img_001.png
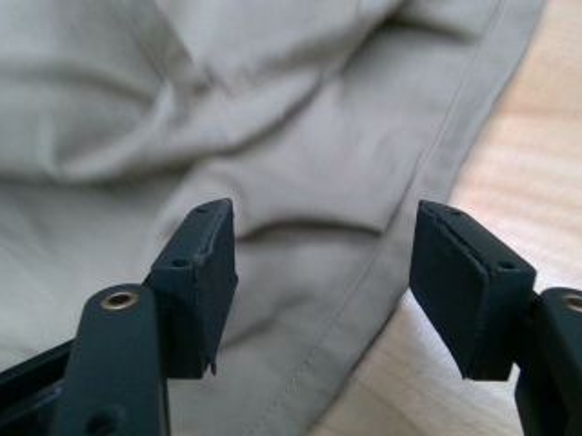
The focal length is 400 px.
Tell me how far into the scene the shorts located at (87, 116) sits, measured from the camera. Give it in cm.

Depth: 12.4 cm.

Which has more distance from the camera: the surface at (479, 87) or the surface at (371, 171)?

I think the surface at (479, 87).

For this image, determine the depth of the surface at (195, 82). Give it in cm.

Its depth is about 13.6 cm.

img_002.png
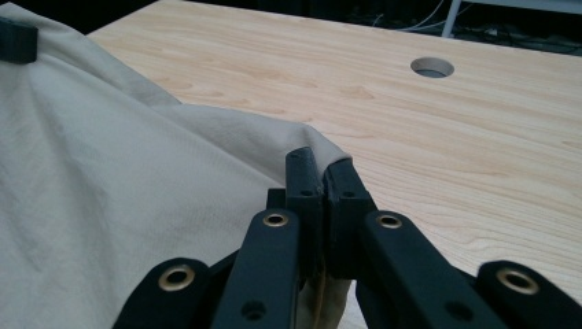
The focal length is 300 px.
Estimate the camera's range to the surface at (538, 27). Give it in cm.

About 169.2 cm from the camera.

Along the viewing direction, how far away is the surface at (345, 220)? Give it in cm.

About 7.9 cm.

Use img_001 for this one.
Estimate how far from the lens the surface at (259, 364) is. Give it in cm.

Estimated at 9.2 cm.

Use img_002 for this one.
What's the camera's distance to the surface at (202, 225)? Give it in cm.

It's roughly 14.0 cm from the lens.

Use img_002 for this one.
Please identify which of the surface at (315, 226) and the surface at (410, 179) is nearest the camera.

The surface at (315, 226) sits closer.

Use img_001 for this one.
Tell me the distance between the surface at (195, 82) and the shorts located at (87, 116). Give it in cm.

Best guess: 3.6 cm.

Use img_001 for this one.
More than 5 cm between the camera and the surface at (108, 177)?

yep

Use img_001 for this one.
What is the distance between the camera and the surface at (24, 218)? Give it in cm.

Around 11.0 cm.

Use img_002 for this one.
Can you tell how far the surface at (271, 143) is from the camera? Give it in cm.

14.9 cm.

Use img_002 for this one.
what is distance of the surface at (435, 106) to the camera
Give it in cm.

Looks like 31.1 cm.

